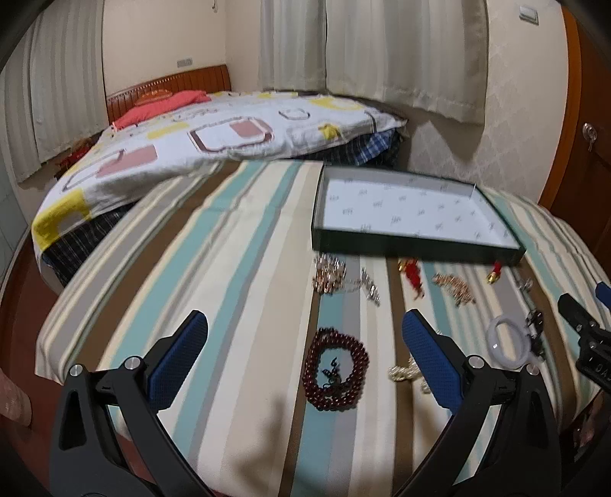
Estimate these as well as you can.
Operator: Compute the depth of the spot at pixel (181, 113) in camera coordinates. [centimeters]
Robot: The depth is 117.7 cm.
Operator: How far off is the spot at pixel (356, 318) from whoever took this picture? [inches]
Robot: Close to 8.6 in.
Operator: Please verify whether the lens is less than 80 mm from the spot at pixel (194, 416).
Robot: Nope.
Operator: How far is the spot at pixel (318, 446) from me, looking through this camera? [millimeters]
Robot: It's about 129 mm away.
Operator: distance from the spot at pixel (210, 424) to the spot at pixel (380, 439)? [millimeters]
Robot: Just about 134 mm.
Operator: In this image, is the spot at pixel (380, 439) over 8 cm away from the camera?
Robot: Yep.
